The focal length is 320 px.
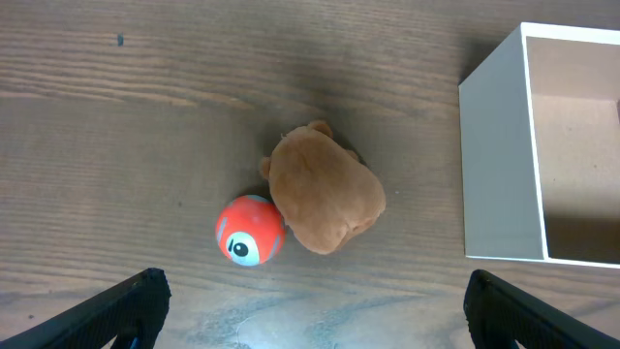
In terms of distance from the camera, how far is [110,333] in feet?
0.236

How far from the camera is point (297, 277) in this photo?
29.5cm

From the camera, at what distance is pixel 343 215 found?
0.231m

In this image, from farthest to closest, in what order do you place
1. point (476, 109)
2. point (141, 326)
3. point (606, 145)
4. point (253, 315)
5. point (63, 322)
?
point (606, 145) > point (476, 109) > point (253, 315) > point (141, 326) > point (63, 322)

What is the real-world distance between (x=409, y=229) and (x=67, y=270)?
0.323 m

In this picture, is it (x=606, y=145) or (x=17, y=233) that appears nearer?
(x=17, y=233)

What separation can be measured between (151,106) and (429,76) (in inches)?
11.86

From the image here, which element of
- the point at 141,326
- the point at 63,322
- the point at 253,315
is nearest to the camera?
the point at 63,322

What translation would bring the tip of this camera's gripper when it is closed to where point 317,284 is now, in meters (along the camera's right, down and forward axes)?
(0.005, 0.069, 0.199)

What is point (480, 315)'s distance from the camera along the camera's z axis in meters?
0.086

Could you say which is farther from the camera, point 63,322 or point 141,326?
point 141,326

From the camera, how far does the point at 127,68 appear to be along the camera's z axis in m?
0.334

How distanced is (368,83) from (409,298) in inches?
8.78

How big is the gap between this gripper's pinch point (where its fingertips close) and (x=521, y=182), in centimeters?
21.0

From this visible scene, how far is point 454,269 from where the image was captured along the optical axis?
0.304 m

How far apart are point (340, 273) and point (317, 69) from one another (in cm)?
21.5

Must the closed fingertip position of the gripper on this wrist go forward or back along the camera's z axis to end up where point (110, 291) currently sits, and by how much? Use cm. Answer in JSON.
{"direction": "back", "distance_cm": 1.9}

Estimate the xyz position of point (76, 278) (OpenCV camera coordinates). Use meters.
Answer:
(-0.216, 0.095, 0.284)

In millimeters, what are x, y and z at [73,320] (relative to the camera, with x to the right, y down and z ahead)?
(-49, 30, 63)

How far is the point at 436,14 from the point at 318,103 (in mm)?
184

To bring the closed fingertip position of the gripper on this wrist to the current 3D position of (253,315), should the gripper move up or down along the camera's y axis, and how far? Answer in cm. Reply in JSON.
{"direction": "down", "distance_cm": 9.4}

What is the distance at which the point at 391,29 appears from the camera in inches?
14.21

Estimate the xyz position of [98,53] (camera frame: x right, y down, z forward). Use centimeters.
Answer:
(-23.1, -13.1, 33.6)

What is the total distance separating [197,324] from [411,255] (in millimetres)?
209

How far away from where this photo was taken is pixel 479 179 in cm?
29.4

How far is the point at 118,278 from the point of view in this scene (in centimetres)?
28.6

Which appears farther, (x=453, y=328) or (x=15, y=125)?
(x=15, y=125)
